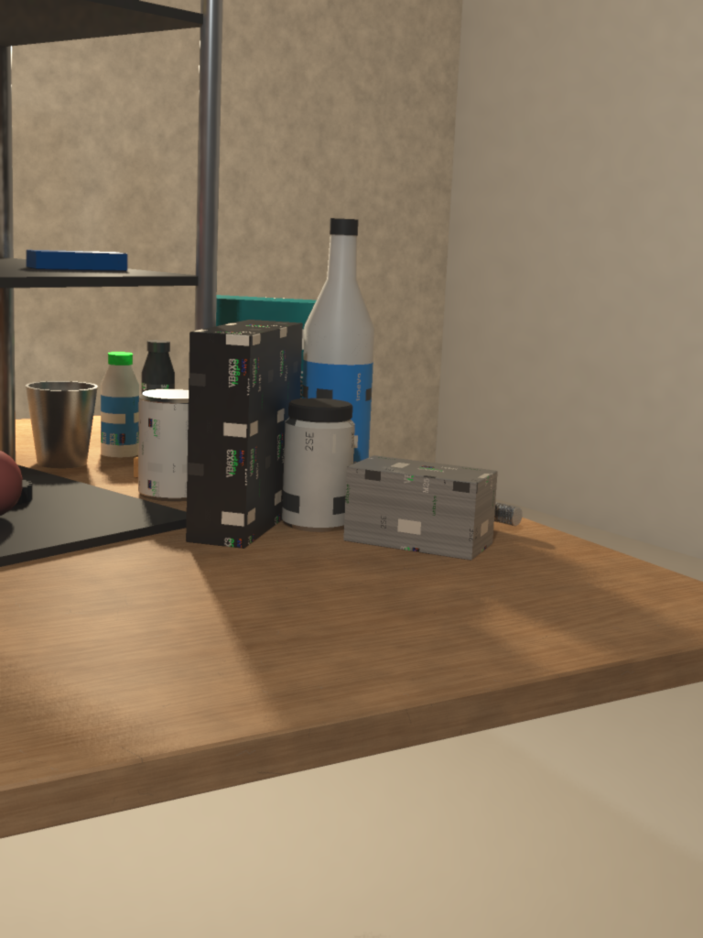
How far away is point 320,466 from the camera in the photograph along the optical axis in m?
1.161

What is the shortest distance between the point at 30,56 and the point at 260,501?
10.625 ft

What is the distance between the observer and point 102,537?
3.600 feet

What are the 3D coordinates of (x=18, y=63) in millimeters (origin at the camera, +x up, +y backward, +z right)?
(1308, -3898, -1074)

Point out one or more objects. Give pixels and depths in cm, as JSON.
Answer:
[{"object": "box", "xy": [239, 428], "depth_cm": 108.8}, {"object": "block", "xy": [76, 260], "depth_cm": 113.8}]

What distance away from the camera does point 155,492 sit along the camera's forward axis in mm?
1275

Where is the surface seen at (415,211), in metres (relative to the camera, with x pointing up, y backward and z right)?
(1.068, -5.005, 0.264)

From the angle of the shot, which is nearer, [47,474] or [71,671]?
[71,671]

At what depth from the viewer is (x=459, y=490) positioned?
1097 mm

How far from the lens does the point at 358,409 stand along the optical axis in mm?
1294

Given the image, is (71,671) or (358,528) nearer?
(71,671)

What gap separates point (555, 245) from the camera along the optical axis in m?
4.667

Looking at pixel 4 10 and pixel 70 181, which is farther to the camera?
pixel 70 181

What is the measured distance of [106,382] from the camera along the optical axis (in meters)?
1.483

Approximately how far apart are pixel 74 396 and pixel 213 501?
14.35 inches

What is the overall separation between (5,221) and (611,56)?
11.581 feet

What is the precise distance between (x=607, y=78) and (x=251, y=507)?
3733mm

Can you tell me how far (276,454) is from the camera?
3.872ft
